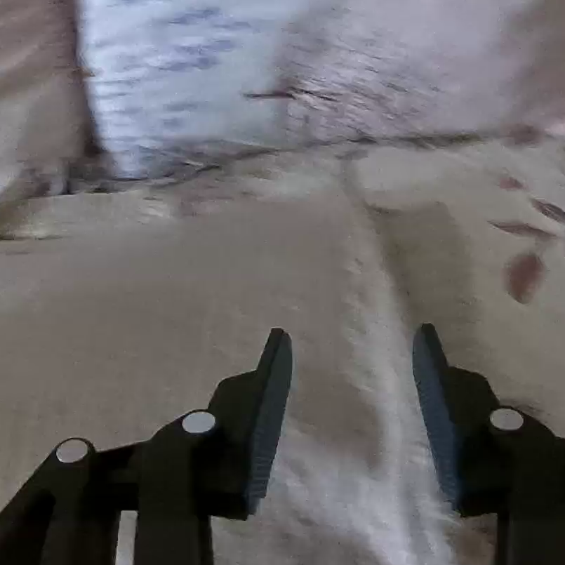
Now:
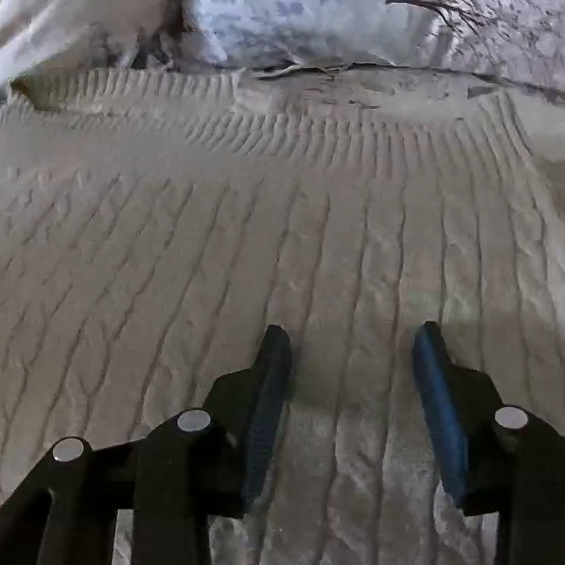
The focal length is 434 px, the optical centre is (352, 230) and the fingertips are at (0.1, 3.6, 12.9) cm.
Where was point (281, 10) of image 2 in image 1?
[168, 126]
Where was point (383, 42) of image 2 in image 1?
[255, 134]
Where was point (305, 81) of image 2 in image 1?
[200, 182]
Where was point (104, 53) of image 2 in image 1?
[37, 185]
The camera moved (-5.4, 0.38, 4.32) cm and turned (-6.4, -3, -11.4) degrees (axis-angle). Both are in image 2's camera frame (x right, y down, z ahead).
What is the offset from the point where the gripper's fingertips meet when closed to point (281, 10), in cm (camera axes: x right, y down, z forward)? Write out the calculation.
Same point in image 1: (168, 126)
Lens distortion: too large to triangulate
Depth by eye ≈ 23.9 cm
Right of the camera ≈ -4.4 cm
Down from the camera ≈ -13.5 cm
Offset = (right, down, depth) − fingertips = (-4.4, -13.5, 23.9) − (0.1, 3.6, 12.9) = (-4.5, -17.1, 11.0) cm
Would the fingertips close on that exact spot? no
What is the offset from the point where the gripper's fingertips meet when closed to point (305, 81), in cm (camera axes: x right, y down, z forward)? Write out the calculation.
Same point in image 1: (200, 182)
Lens distortion: small
With the camera's turn undone = (200, 182) rotated by (6.4, 3, 11.4) degrees = (239, 106)
Parallax in x = 239 − 305 = -66 px
Pixels from centre = 239 − 352 = -113 px
Depth = (focal length × move right − pixels from centre × move ahead) ÷ parallax = (434 × (-5.4) − (-113) × 4.32) ÷ (-66) = (-2343.6 − (-488.16)) ÷ (-66) = -1855.44 ÷ (-66) = 28.1 cm
Right of the camera ≈ -3.2 cm
Down from the camera ≈ -10.1 cm
Offset = (right, down, depth) − fingertips = (-3.2, -10.1, 28.1) − (0.1, 3.6, 12.9) = (-3.3, -13.7, 15.2) cm
Would the fingertips close on that exact spot? no
